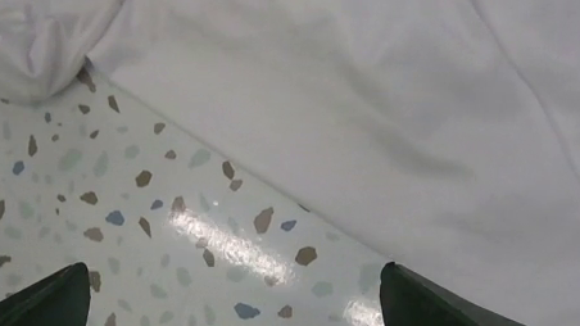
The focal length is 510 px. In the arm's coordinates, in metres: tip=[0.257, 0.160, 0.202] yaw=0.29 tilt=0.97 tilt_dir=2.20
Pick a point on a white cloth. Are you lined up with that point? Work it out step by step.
White cloth: pixel (438, 103)
Going straight down, the gripper lands at: (368, 246)
Gap right in the image ≈ 0.043 m
Gap up in the image ≈ 0.088 m
Image right, in the arm's axes = (cos(yaw), sin(yaw)) = (cos(0.29), sin(0.29)) = (0.958, 0.286)
Image up, in the arm's axes = (-sin(yaw), cos(yaw)) = (-0.286, 0.958)
Move = gap right × image right + gap up × image up = 0.043 × (0.958, 0.286) + 0.088 × (-0.286, 0.958) = (0.016, 0.097) m
Target = tip + move = (0.257, 0.160) + (0.016, 0.097) = (0.273, 0.257) m
Length of the move = √(0.016² + 0.097²) = 0.098 m
Lined up (within 0.02 m)? 0.098 ≥ 0.02, so no
